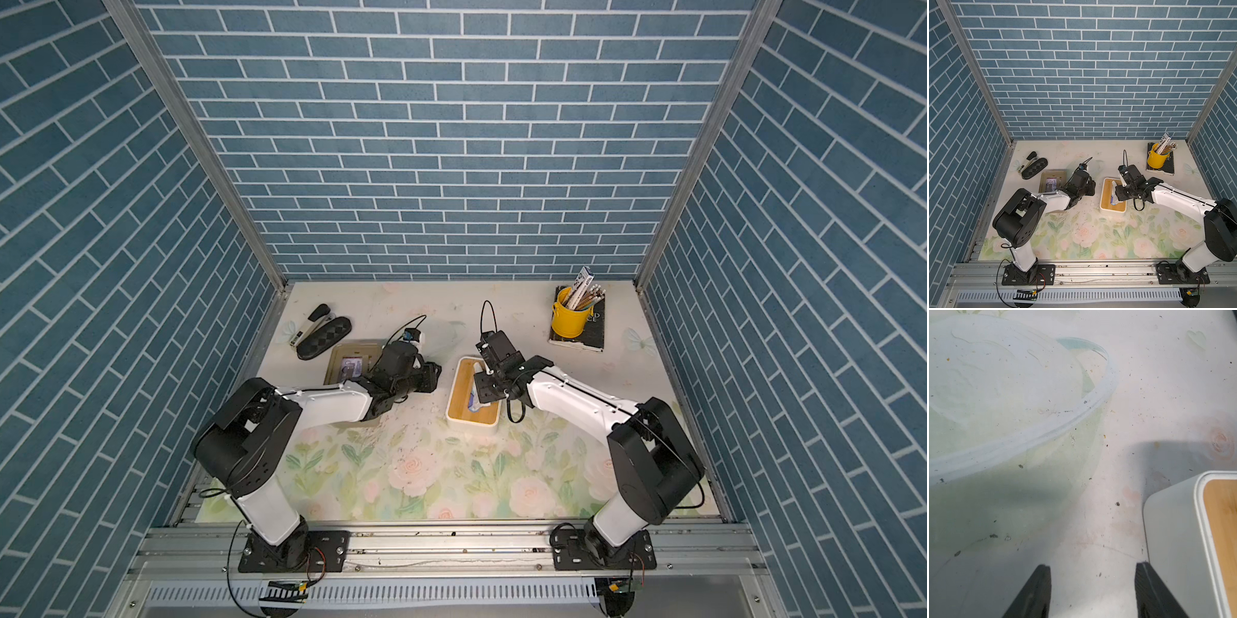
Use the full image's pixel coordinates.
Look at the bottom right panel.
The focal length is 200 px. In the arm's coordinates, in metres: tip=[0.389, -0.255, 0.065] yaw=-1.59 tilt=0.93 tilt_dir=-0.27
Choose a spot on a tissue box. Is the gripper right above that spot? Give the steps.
Tissue box: pixel (1174, 540)
Where the gripper would land: (1069, 560)
Error right in the image ≈ 0.060 m
Error up in the image ≈ 0.011 m
Image right, in the arm's axes = (cos(yaw), sin(yaw)) = (cos(-1.59), sin(-1.59)) = (-0.019, -1.000)
Image up, in the arm's axes = (-sin(yaw), cos(yaw)) = (1.000, -0.019)
Move = error right × image right + error up × image up = 0.060 × (-0.019, -1.000) + 0.011 × (1.000, -0.019) = (0.010, -0.060) m
Goal = tip + move = (0.389, -0.255) + (0.010, -0.060) = (0.399, -0.315) m
Distance to move = √(0.010² + (-0.060)²) = 0.061 m
Lined up (within 0.02 m)? 0.061 ≥ 0.02, so no
